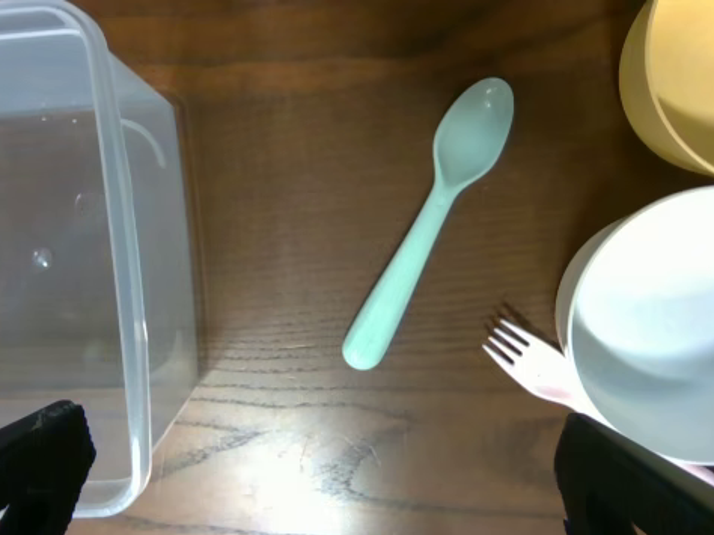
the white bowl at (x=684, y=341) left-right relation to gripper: Right
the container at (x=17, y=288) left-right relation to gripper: Left
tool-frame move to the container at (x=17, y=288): Left 17.4 cm / down 5.5 cm / forward 17.7 cm
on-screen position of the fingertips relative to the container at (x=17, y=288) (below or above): Below
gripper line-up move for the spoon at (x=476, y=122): Right 7.8 cm / up 3.7 cm
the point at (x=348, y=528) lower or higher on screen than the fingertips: Lower
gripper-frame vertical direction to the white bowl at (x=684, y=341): Down
